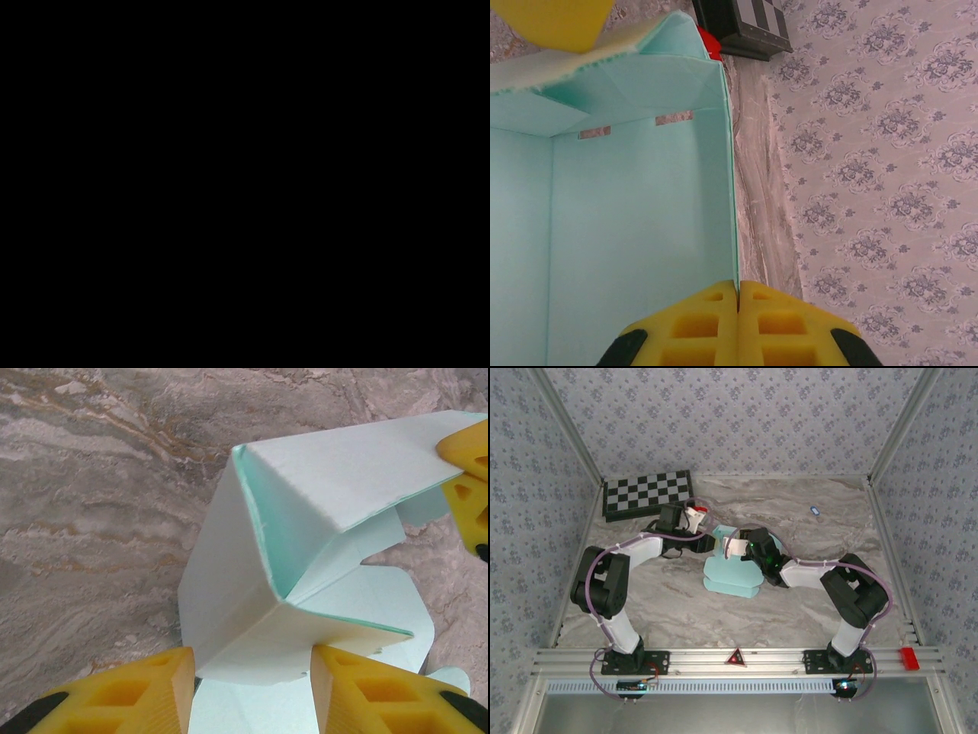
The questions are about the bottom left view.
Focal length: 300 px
distance gripper fingertips→the paper box located at <251, 597> in metres? Number only. 0.028
